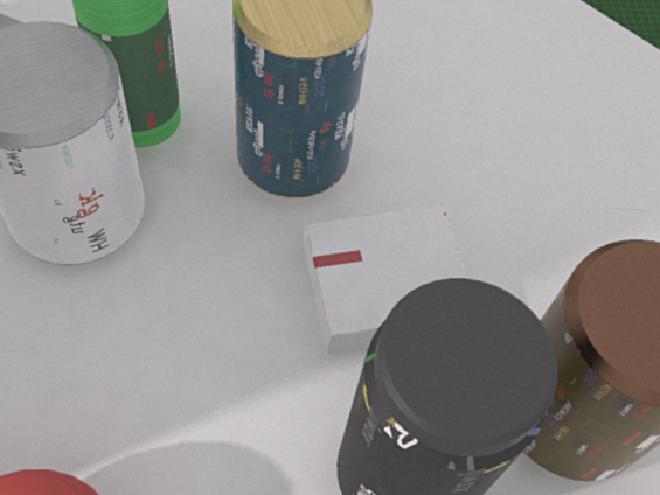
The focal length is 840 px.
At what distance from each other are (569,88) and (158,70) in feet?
0.86

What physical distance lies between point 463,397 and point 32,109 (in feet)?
0.72

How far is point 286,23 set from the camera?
380 mm

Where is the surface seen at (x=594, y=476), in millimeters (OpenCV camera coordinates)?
(124, 108, 397)

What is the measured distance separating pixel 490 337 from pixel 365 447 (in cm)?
6.9

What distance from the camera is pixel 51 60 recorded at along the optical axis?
0.37 metres

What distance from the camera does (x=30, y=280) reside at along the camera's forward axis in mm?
439

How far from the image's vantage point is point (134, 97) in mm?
450

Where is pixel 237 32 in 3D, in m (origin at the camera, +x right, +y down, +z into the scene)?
(-0.043, -0.100, 0.388)

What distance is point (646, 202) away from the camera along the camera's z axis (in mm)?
496

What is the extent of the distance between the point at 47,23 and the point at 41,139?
0.07 m

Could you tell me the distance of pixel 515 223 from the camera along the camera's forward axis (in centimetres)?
48.1

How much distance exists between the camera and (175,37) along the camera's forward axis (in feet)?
1.75

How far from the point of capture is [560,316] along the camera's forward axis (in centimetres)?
33.9

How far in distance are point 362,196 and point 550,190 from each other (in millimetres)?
112

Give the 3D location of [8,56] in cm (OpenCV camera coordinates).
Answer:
(-14.4, -8.6, 37.3)

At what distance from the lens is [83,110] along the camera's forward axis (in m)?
0.36

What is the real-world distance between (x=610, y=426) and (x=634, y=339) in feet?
0.14
